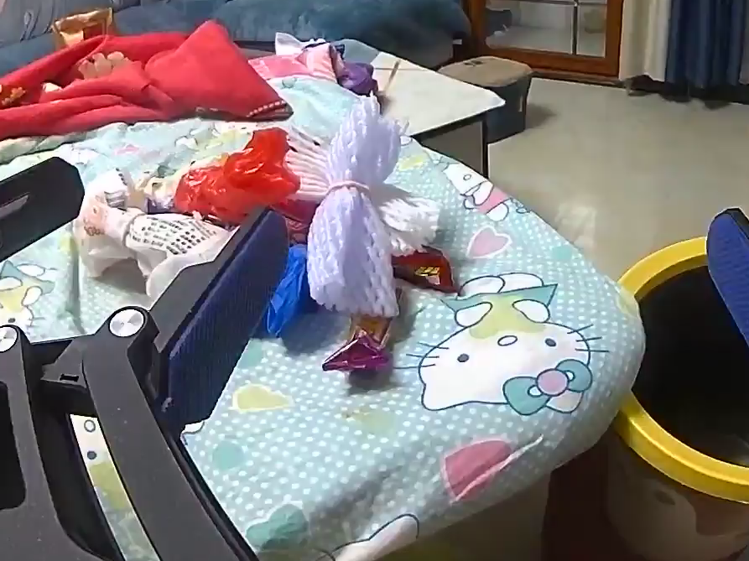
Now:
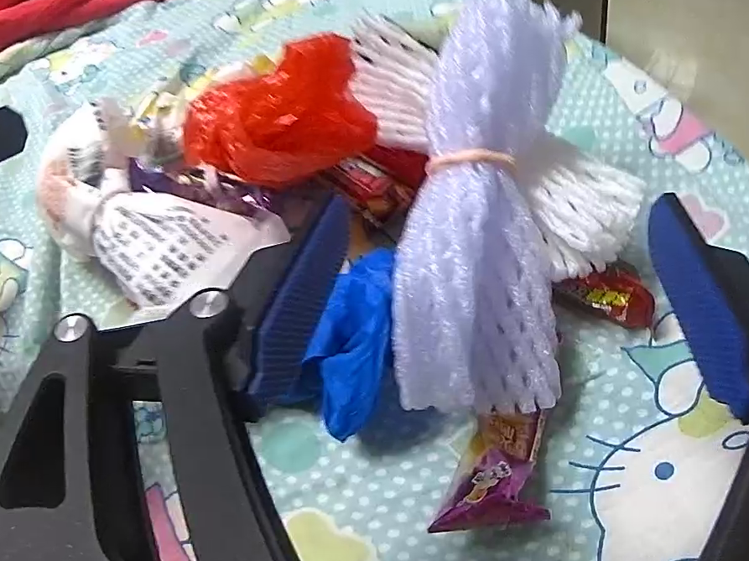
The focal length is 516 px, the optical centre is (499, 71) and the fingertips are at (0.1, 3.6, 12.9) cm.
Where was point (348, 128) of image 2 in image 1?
[285, 182]
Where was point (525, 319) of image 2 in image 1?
[375, 266]
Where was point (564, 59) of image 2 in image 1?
[397, 145]
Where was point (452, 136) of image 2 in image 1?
[338, 175]
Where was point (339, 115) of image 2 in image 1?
[280, 174]
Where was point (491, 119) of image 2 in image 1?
[356, 167]
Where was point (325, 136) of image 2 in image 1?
[273, 183]
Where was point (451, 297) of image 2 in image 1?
[335, 245]
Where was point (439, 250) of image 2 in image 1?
[329, 229]
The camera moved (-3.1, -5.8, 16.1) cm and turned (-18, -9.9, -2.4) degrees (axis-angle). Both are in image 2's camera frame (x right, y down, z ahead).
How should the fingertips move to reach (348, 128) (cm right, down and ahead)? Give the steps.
In image 1: (285, 182)
Lens distortion: too large to triangulate
Depth ~ 18.3 cm
Right of the camera ~ -5.5 cm
Down from the camera ~ 2.1 cm
From the fingertips = (right, down, depth) - fingertips = (-5.5, 2.1, 18.3) - (0.1, 3.6, 12.9) = (-5.6, -1.5, 5.4) cm
Would the fingertips close on that exact spot? no
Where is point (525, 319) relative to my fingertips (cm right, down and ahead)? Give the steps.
In image 1: (375, 266)
Lens distortion: large, but it has little effect on this depth
Corrected for the turn = (375, 266) rotated by (18, 9.9, 2.4) degrees = (468, 89)
Parallax in y = 89 - 319 = -230 px
Pixels from centre = 89 - 71 = 18 px
Depth = (focal length * move down - pixels from centre * move ahead) / parallax = (516 * (-5.8) - 18 * 16.1) / (-230) = (-2992.8 - 289.8) / (-230) = -3282.6 / (-230) = 14.3 cm
Right of the camera ~ 0.8 cm
Down from the camera ~ 7.5 cm
From the fingertips = (right, down, depth) - fingertips = (0.8, 7.5, 14.3) - (0.1, 3.6, 12.9) = (0.7, 3.9, 1.4) cm
Would the fingertips close on that exact spot? no
